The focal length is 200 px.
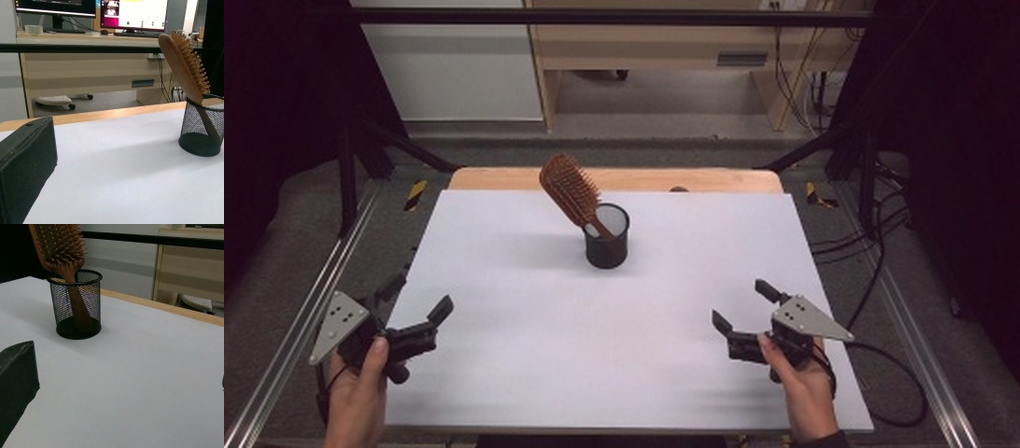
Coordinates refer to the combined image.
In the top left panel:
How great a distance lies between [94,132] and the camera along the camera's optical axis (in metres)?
0.440

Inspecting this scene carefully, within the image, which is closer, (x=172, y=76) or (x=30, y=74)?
(x=30, y=74)

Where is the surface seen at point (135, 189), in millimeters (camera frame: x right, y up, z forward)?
(35, -113, 291)

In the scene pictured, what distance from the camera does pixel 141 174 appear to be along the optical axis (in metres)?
0.322

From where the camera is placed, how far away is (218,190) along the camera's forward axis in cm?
28.9

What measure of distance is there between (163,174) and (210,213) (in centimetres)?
8.7

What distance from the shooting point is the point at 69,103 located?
205.0 cm

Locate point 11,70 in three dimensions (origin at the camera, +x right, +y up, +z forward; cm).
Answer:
(-62.1, 25.9, 131.4)

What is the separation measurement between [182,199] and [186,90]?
0.565ft

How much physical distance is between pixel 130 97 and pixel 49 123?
2.353 m

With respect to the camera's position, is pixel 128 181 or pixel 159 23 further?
pixel 159 23

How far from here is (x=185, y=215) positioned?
0.252 meters

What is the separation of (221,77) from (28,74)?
4.542 ft

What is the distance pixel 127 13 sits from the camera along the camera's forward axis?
174.1 cm

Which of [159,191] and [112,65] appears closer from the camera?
[159,191]

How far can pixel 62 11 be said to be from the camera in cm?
164.7

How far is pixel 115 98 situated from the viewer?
2.384 m
